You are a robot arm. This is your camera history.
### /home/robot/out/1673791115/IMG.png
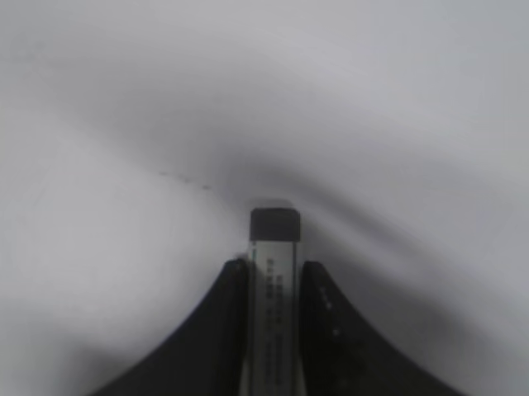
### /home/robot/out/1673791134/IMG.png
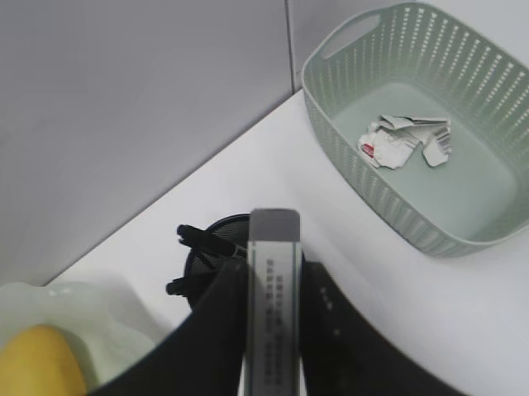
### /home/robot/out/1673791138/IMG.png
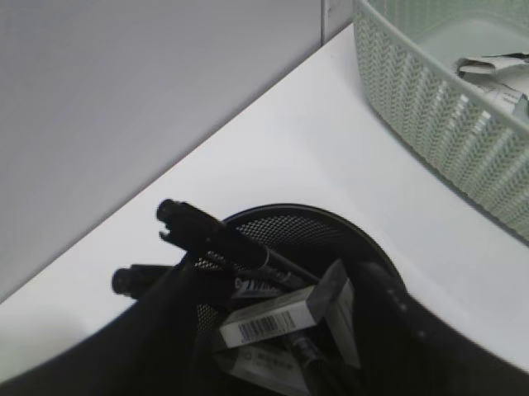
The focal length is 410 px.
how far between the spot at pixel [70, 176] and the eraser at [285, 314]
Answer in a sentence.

My estimate is 153 mm.

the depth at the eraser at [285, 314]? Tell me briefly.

Depth: 138 mm.

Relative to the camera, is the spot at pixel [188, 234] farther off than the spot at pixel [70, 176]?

No

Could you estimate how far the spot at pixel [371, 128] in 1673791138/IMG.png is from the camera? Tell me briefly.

Maybe 275 mm.

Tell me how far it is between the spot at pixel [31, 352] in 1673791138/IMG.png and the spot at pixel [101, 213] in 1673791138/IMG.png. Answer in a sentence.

It comes to 88 mm.

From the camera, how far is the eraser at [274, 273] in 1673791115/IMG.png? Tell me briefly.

111 mm, roughly.

